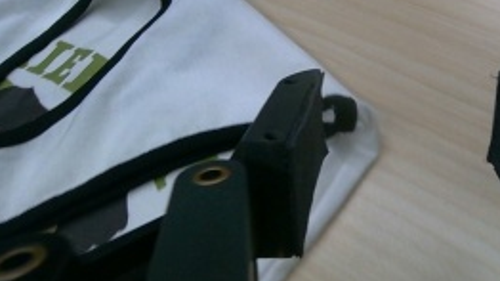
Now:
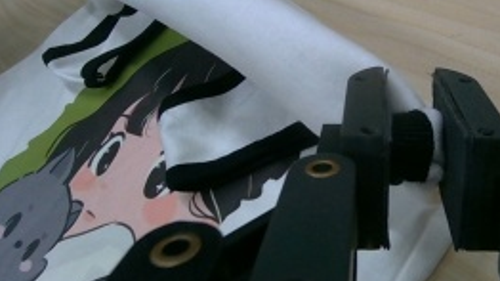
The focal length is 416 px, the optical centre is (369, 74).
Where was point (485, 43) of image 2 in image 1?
[376, 55]
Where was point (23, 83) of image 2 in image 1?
out of view
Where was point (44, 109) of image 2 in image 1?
out of view
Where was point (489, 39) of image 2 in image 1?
[379, 53]
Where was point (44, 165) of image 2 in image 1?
out of view
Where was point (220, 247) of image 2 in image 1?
on the gripper
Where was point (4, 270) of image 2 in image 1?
out of view
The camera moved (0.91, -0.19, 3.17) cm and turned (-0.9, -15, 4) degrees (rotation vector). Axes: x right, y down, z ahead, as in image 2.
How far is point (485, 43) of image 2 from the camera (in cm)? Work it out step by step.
Same point in image 1: (376, 55)
Lens distortion: small
Without the rotation = (376, 55) rotated by (0.9, 15, -4) degrees = (486, 43)
Disparity in x = 486 - 485 = 1 px, too small to triangulate
Depth ≈ 17.9 cm
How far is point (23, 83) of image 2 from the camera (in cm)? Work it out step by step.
Same point in image 1: out of view, so can't triangulate
Depth ≈ 28.5 cm
